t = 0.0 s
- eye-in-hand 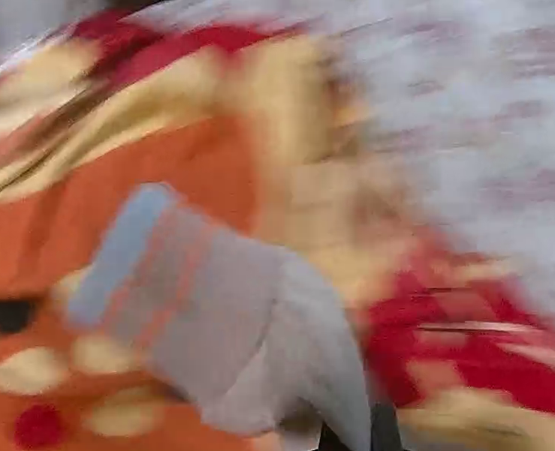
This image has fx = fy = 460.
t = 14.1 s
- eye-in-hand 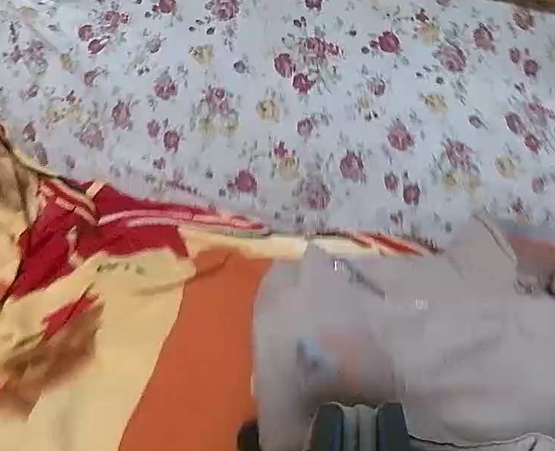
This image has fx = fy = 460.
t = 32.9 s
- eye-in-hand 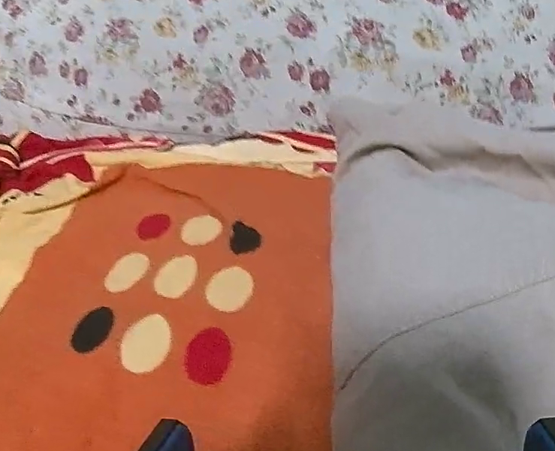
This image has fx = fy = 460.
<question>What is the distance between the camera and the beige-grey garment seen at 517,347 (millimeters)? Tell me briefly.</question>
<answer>Approximately 139 millimeters.</answer>
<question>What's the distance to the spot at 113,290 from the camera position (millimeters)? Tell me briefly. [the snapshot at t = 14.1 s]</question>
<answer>About 375 millimeters.</answer>
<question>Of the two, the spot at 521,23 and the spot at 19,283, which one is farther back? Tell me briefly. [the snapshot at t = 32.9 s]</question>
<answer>The spot at 521,23 is more distant.</answer>
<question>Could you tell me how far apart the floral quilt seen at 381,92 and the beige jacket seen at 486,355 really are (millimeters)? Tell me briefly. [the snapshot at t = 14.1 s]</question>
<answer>I get 295 millimeters.</answer>
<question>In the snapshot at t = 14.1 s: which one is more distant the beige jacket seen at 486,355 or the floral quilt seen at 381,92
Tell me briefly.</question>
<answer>It's the floral quilt.</answer>
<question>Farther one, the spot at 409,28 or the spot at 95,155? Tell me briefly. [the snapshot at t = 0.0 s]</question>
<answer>My answer is the spot at 409,28.</answer>
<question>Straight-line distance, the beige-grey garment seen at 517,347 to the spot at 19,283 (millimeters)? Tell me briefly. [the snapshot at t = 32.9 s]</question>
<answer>That's roughly 302 millimeters.</answer>
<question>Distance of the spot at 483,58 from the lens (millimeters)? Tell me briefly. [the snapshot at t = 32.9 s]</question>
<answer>That's 395 millimeters.</answer>
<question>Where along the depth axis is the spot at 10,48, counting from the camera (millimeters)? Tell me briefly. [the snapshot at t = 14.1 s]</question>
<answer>It's 500 millimeters away.</answer>
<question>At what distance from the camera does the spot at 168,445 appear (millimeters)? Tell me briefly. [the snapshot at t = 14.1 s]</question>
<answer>About 264 millimeters.</answer>
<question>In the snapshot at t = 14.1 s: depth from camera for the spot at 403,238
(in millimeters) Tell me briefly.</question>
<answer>Depth: 476 millimeters.</answer>
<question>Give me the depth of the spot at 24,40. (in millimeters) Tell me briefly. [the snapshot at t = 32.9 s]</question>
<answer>The depth is 467 millimeters.</answer>
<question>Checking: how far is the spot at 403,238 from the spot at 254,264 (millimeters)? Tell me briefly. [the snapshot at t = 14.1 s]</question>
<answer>Around 162 millimeters, point to point.</answer>
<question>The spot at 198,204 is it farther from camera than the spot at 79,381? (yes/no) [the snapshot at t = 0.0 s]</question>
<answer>yes</answer>
